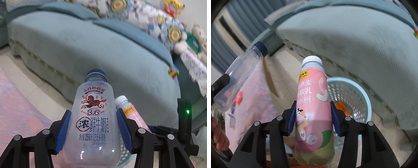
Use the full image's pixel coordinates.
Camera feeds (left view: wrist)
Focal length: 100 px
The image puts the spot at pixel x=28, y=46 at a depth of 54.9 cm.
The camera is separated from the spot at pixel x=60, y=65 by 51.7 cm.
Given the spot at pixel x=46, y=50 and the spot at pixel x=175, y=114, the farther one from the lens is the spot at pixel x=46, y=50.
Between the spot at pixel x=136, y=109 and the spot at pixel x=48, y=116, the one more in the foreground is the spot at pixel x=136, y=109.
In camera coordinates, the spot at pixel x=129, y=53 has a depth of 50.2 cm.
